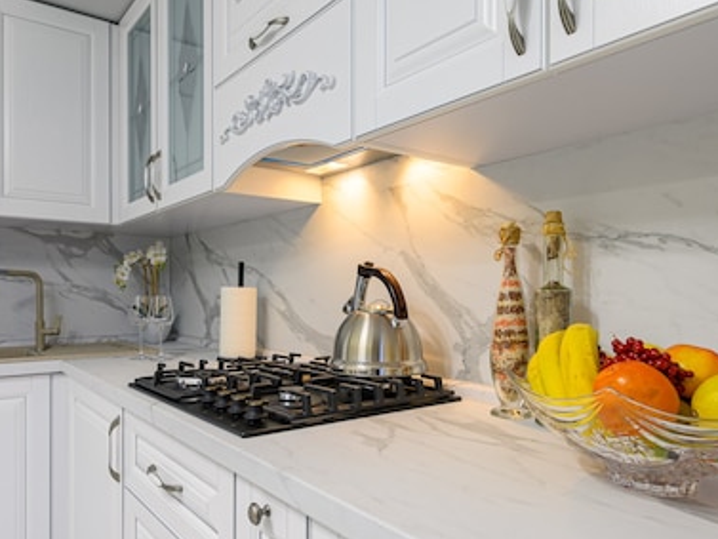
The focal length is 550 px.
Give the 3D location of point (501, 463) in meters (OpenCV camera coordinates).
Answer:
(0.19, 0.26, 0.73)

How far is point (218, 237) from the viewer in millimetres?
2237

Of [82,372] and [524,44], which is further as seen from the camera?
[82,372]

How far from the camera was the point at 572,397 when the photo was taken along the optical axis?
0.68 m

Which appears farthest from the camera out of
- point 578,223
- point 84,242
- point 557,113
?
point 84,242

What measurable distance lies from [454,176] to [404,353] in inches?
16.7

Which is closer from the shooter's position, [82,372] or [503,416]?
[503,416]

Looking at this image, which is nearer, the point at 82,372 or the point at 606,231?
the point at 606,231

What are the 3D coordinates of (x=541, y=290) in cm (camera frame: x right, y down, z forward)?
(34, 4, 102)

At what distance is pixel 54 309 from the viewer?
2335mm

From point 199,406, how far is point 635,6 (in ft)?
2.99

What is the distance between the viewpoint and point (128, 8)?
82.1 inches

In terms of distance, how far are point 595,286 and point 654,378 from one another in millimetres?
444

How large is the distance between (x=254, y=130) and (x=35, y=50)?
1.29 metres

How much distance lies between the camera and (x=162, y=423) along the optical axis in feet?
3.39

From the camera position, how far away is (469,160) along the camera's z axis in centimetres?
119

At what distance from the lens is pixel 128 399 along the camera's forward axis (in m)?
1.20

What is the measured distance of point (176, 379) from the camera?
4.10ft

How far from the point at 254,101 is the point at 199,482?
827 millimetres

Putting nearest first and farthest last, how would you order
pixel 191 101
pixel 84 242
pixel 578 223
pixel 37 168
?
pixel 578 223, pixel 191 101, pixel 37 168, pixel 84 242

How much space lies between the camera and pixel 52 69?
6.67 feet

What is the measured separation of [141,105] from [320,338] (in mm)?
1084

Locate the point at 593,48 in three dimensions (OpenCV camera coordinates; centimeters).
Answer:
(27, -26, 67)
